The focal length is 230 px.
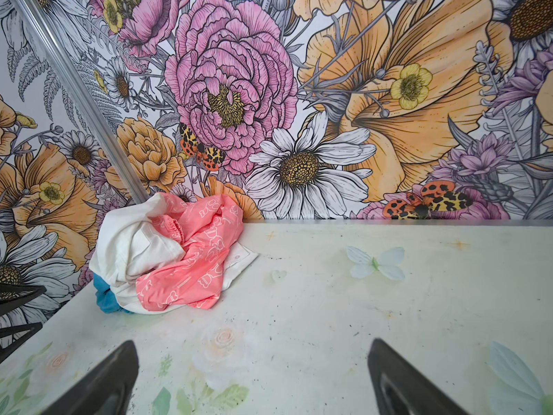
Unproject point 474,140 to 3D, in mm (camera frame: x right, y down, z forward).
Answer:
(339, -107, 448)

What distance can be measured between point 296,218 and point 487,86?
430 millimetres

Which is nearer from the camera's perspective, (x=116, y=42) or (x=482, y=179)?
(x=482, y=179)

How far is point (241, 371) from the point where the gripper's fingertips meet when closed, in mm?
317

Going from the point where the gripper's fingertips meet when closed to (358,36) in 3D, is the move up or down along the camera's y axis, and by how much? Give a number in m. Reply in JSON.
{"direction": "up", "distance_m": 0.324}

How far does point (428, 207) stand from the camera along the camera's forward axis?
53.6 cm

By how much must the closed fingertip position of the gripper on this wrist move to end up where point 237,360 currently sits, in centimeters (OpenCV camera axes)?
(-5.2, 17.7, 26.8)

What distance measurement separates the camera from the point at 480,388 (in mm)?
281

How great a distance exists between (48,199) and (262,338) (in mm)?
707

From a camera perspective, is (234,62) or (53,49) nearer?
(234,62)

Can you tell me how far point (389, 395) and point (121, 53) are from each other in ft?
2.634

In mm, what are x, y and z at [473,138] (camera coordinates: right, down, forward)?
(336, -110, 447)

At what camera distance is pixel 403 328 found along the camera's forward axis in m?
0.351

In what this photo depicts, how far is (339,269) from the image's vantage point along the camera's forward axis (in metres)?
0.465

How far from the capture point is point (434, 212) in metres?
0.538

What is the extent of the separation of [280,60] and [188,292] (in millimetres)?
477

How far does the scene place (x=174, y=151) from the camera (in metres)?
0.700

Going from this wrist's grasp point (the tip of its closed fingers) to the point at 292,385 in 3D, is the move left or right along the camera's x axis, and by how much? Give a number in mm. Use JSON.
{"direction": "right", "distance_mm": 33}

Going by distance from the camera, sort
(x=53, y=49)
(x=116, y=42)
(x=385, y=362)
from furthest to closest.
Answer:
1. (x=53, y=49)
2. (x=116, y=42)
3. (x=385, y=362)

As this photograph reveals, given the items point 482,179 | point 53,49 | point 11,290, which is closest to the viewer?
point 11,290

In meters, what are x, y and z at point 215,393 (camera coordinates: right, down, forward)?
(-0.093, 0.261, 0.328)

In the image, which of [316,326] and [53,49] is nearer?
[316,326]

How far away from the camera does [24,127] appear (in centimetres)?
56.5

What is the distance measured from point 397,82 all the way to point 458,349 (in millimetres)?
394

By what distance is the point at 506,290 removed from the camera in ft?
1.208

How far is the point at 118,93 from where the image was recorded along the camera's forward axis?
2.158 ft

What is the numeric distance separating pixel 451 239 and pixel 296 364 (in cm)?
35.7
